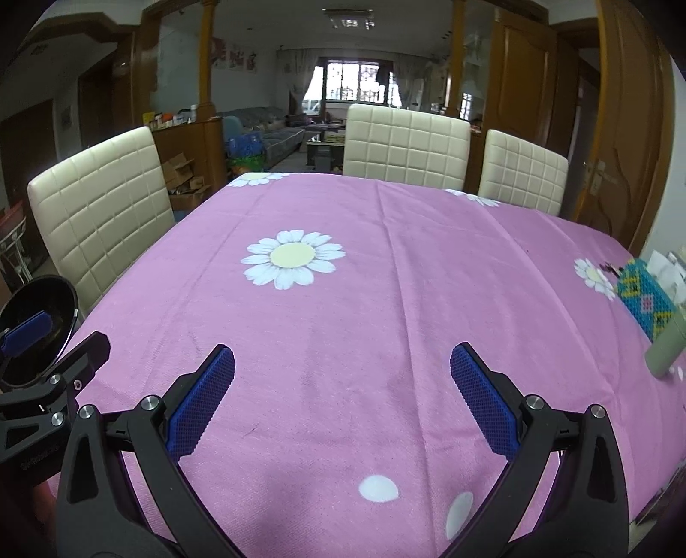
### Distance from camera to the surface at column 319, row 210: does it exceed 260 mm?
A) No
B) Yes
B) Yes

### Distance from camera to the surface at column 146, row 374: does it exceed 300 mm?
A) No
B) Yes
A) No

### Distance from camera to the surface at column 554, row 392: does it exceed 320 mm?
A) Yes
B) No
B) No

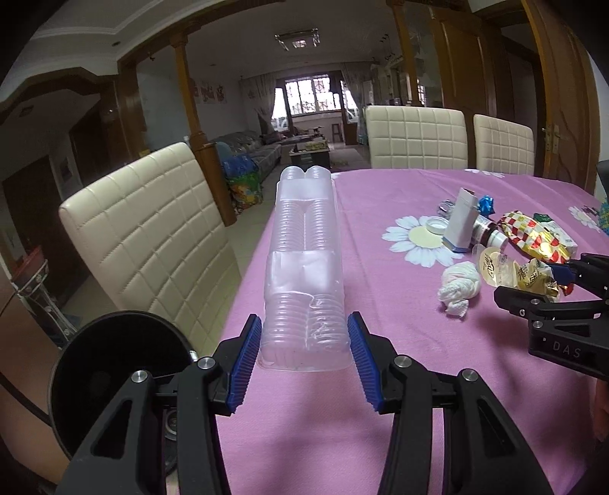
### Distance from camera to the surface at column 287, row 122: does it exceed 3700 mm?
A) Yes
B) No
A) Yes

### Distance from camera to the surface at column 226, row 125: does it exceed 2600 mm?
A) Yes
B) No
A) Yes

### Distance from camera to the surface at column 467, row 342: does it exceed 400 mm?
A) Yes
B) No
B) No

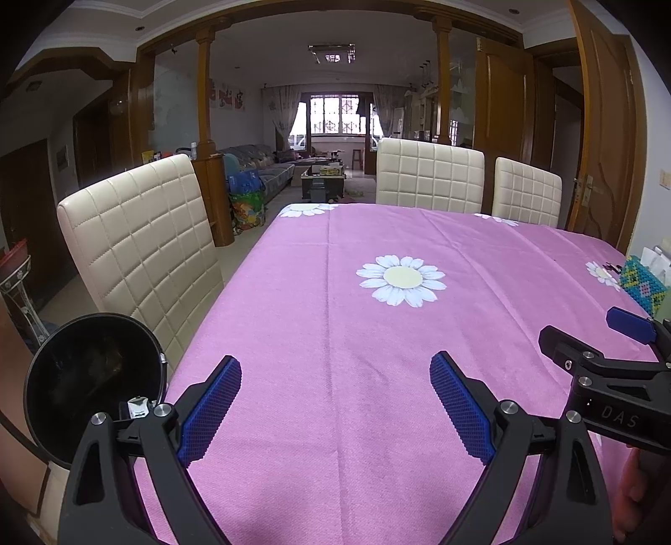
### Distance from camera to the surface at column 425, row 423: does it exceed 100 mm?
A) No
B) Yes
B) Yes

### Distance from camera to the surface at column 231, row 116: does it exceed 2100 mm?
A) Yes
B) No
A) Yes

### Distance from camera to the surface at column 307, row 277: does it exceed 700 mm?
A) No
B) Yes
A) No

